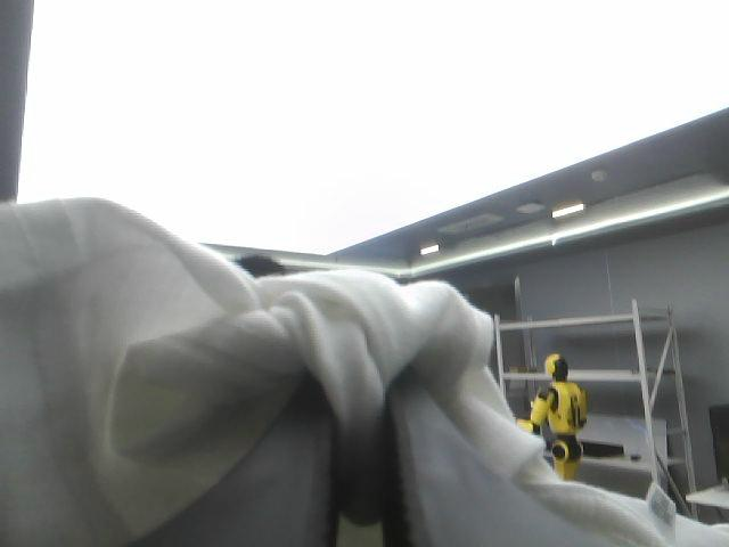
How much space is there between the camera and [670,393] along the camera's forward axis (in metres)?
3.919

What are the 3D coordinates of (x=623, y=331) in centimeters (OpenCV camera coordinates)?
(197.5, 64.2, 425.5)

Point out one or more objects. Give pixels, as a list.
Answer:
- T-shirt (172,376)

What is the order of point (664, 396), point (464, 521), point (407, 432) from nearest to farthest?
point (464, 521)
point (407, 432)
point (664, 396)

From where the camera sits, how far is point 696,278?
3.952m

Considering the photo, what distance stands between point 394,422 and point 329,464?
14mm

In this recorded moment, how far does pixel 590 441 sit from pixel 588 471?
0.678ft

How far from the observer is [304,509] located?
65mm

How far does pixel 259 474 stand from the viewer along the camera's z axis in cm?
7.3

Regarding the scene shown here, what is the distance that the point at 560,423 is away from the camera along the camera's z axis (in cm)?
369.8

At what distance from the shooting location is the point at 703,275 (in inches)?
154.14

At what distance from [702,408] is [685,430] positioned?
0.184 metres

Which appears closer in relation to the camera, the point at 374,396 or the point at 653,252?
the point at 374,396

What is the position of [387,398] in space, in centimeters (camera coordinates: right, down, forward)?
(0.5, 2.6, 9.6)

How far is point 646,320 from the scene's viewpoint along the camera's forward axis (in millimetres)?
4098

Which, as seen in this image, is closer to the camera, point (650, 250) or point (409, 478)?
point (409, 478)

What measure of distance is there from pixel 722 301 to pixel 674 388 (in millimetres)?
666

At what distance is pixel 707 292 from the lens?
12.720ft
